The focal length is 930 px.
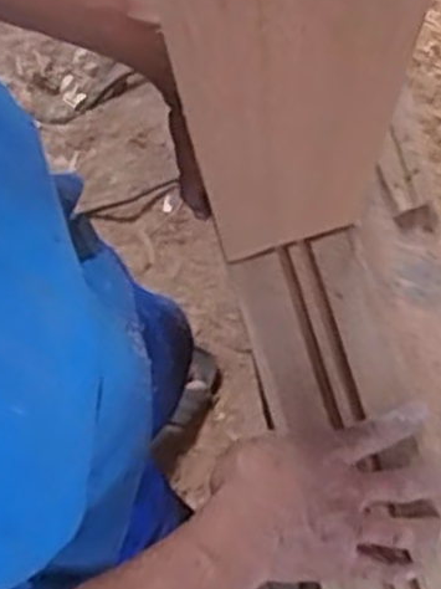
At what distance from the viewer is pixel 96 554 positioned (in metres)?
0.550

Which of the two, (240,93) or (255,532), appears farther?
(255,532)

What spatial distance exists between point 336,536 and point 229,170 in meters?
0.267

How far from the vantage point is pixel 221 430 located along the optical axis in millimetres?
1344

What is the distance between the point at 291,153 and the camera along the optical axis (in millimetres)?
486

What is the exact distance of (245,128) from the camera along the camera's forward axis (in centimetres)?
42.7

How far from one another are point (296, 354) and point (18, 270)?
0.292 metres

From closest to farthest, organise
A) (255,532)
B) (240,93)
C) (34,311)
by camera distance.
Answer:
1. (240,93)
2. (34,311)
3. (255,532)

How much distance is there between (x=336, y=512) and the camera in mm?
616

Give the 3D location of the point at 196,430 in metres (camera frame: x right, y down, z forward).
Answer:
(-0.031, 0.188, 1.357)

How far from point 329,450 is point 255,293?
0.426 ft

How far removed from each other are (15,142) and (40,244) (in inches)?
1.99

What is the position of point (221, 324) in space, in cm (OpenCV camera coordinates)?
(0.3, 4.2, 136.1)

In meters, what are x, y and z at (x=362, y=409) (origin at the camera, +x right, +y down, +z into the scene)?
(0.102, 0.081, 0.673)

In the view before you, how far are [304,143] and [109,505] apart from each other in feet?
0.808

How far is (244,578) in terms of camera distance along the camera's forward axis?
0.556 m

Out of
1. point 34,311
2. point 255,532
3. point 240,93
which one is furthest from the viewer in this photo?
point 255,532

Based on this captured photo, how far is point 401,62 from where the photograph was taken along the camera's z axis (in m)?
0.411

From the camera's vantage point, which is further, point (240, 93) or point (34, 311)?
point (34, 311)

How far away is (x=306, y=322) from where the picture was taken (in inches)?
27.14

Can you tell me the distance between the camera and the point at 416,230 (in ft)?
2.455

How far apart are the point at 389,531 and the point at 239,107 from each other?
1.129 feet
